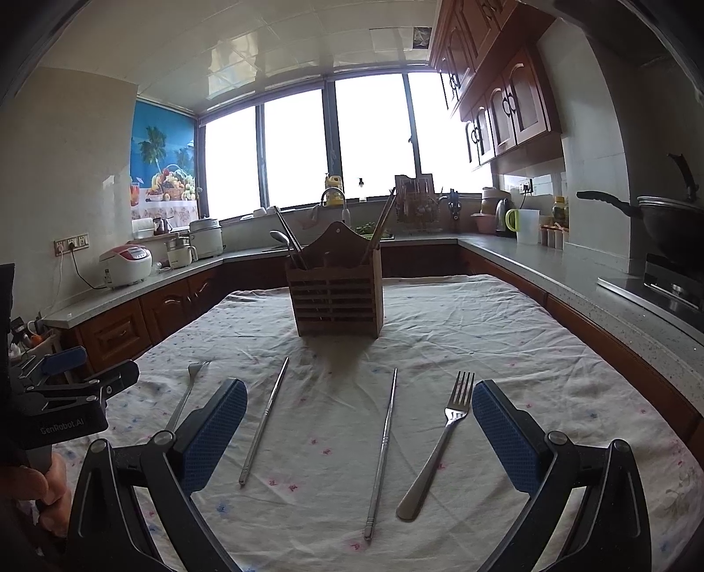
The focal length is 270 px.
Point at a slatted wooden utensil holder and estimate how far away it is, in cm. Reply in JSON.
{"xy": [335, 296], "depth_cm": 42.8}
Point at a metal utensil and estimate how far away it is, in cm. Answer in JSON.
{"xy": [265, 416], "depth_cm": 26.0}
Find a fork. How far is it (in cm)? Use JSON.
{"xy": [458, 406], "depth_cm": 25.0}
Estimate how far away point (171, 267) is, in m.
1.438
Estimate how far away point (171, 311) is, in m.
1.134
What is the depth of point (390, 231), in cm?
181.9
